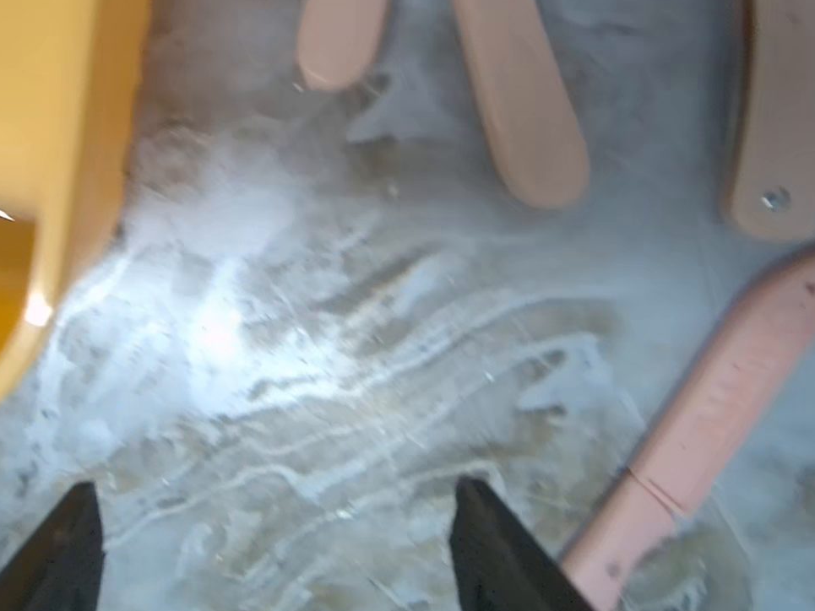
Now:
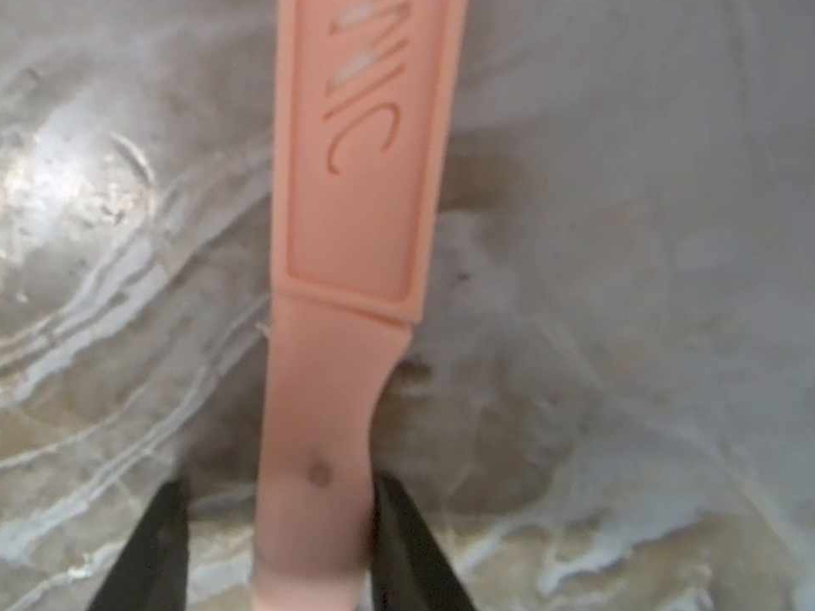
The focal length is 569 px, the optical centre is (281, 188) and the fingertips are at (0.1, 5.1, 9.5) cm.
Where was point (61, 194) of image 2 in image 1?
[414, 296]
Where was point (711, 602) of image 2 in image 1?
[705, 590]
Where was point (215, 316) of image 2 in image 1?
[467, 365]
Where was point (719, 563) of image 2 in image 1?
[709, 560]
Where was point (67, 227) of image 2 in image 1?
[411, 311]
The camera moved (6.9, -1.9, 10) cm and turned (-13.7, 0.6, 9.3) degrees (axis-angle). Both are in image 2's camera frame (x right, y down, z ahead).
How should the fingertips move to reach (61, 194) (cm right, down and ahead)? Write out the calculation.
Match in image 1: (414, 296)
Lens distortion: small
Without the rotation = (414, 296) rotated by (13.7, -0.6, -9.3) degrees = (411, 137)
Disparity in x = 411 - 61 = 350 px
Pixels from centre = 411 - 281 = 130 px
Depth = (focal length · move right - pixels from centre · move ahead) / disparity = (569 · 6.9 - 130 · 10) / 350 = (3926.1 - 1300) / 350 = 2626.1 / 350 = 7.5 cm
Right of the camera = (x - centre x) · depth / focal length = (61 - 281) · 7.5 / 569 = -2.9 cm
Down from the camera = (y - centre y) · depth / focal length = (194 - 188) · 7.5 / 569 = 0.1 cm
From the fingertips = (right, down, depth) - fingertips = (-2.9, 0.1, 7.5) - (0.1, 5.1, 9.5) = (-3.0, -5.0, -2.0) cm
Between the fingers? no
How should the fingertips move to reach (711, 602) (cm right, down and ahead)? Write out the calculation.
Match in image 1: (705, 590)
Lens distortion: small
Without the rotation = (705, 590) rotated by (13.7, -0.6, -9.3) degrees = (692, 350)
Disparity in y = 350 - 602 = -252 px
Pixels from centre = 350 - 188 = 162 px
Depth = (focal length · move down - pixels from centre · move ahead) / disparity = (569 · (-1.9) - 162 · 10) / (-252) = (-1081.1 - 1620) / (-252) = -2701.1 / (-252) = 10.7 cm
Right of the camera ≈ 8.1 cm
Down from the camera ≈ 7.3 cm
From the fingertips = (right, down, depth) - fingertips = (8.1, 7.3, 10.7) - (0.1, 5.1, 9.5) = (8.0, 2.2, 1.2) cm
Between the fingers? no
